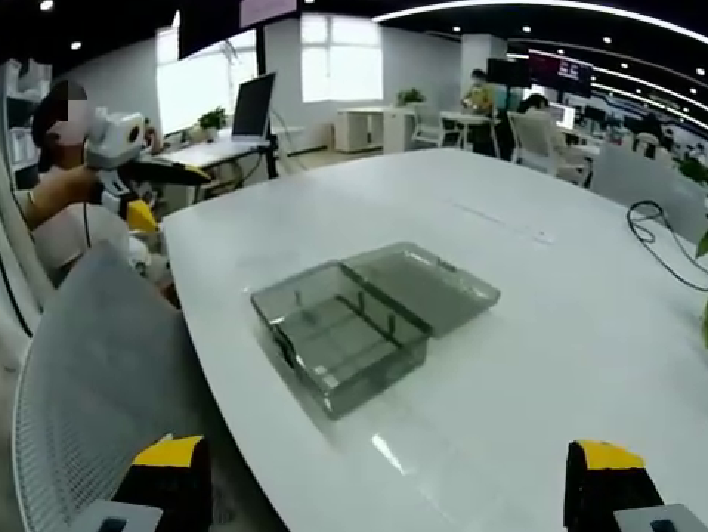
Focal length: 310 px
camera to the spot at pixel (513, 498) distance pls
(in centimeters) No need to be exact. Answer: 16 cm
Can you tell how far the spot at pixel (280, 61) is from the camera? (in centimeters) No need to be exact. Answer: 399 cm
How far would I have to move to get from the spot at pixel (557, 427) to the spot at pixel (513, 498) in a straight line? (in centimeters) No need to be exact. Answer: 8 cm
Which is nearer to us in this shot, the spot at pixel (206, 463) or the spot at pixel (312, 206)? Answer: The spot at pixel (206, 463)
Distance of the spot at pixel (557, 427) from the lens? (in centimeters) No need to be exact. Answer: 20 cm
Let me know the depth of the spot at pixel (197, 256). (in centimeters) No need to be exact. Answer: 53 cm
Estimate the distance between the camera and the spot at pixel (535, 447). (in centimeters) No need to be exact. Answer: 19 cm
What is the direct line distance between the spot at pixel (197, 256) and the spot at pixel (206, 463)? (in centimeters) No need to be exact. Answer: 51 cm
